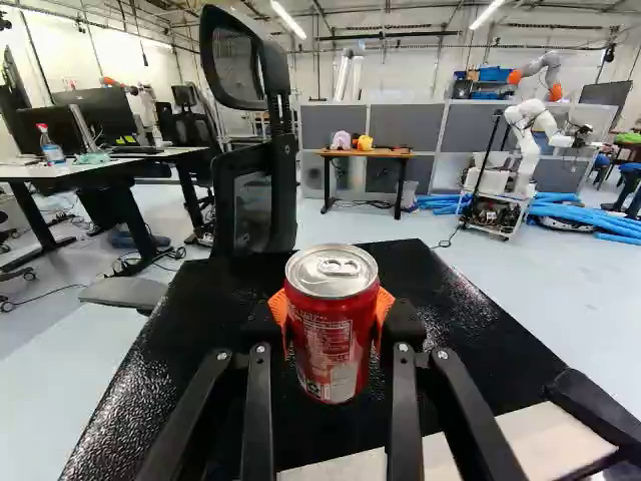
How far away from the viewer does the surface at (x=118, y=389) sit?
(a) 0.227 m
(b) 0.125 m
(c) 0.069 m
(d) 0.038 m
a
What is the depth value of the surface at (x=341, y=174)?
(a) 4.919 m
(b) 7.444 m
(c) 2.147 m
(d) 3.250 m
d
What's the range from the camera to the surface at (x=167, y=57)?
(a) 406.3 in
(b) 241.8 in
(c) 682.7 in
b
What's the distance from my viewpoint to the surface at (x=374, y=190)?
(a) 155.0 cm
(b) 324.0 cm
b
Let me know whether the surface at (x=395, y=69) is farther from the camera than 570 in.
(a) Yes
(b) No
b
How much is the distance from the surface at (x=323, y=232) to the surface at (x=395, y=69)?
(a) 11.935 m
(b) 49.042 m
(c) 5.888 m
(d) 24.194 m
c
